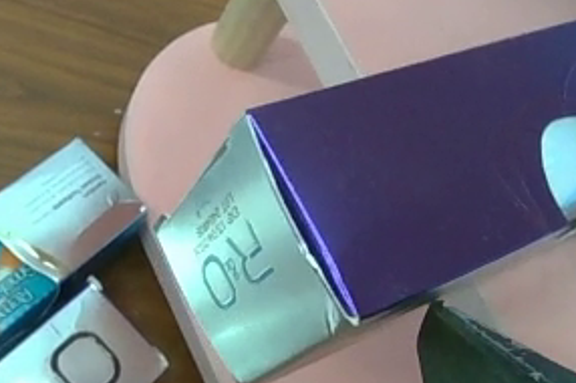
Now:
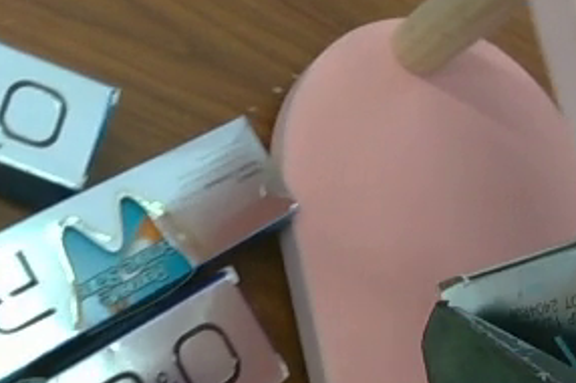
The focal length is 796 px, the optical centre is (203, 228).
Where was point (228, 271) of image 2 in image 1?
[91, 280]
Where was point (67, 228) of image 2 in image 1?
out of view
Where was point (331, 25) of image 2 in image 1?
[157, 43]
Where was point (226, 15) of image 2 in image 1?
[55, 53]
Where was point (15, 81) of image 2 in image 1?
out of view
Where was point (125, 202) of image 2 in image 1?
out of view
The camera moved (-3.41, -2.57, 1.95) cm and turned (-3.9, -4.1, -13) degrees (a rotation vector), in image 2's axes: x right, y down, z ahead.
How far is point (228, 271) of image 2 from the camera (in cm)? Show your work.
Match in image 1: (91, 280)
Lens distortion: small
With the camera's turn undone = (91, 280) rotated by (3.9, 4.1, 13) degrees = (146, 206)
Parallax in x = 146 - 228 = -82 px
Pixels from centre = 146 - 203 = -57 px
Depth = (focal length * move right - pixels from centre * move ahead) / parallax = (796 * (-3.41) - (-57) * 1.95) / (-82) = (-2714.36 - (-111.15)) / (-82) = -2603.21 / (-82) = 31.7 cm
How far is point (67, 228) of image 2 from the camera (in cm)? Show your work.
Match in image 1: out of view, so can't triangulate
Depth ~ 29.4 cm
